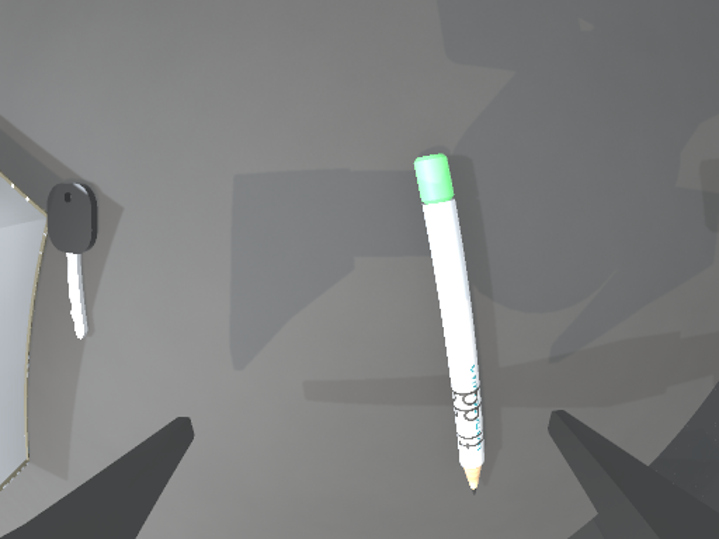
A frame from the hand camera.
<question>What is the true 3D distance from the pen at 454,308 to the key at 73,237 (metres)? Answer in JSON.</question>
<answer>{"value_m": 0.128}</answer>
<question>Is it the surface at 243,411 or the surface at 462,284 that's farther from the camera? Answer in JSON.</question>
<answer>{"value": "surface at 243,411"}</answer>
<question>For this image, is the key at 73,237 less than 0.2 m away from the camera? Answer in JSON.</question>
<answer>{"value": true}</answer>
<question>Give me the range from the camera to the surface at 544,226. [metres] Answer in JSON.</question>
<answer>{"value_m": 0.101}</answer>
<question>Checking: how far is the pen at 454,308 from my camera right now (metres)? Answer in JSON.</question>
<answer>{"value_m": 0.099}</answer>
